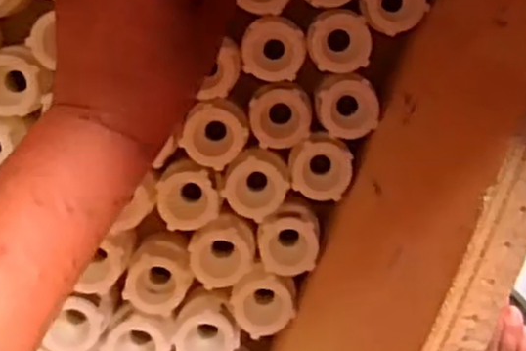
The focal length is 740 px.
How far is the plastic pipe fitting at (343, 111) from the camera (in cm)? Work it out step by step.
Endpoints: (348, 75), (347, 140)
Real size: about 4.0 cm
Apparent size = sqrt((348 - 347)^2 + (140 - 75)^2) = 65 px
Depth = focal length * real size / apparent size = 740 * 4.0 / 65 = 45.5 cm
